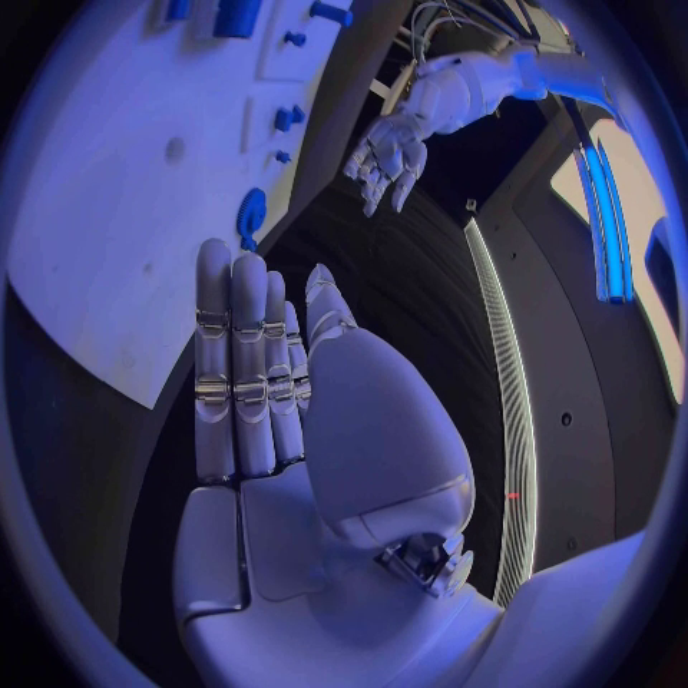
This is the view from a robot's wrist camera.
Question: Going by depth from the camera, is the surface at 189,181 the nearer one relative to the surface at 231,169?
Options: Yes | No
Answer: Yes

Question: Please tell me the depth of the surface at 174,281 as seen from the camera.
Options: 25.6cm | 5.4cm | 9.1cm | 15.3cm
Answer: 15.3cm

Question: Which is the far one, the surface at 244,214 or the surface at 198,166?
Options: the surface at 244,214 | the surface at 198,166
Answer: the surface at 244,214

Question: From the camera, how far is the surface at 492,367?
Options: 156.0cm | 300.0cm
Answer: 156.0cm

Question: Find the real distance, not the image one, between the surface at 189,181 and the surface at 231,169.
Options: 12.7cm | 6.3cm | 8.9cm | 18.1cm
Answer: 6.3cm

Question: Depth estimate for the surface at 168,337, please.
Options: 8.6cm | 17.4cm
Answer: 17.4cm

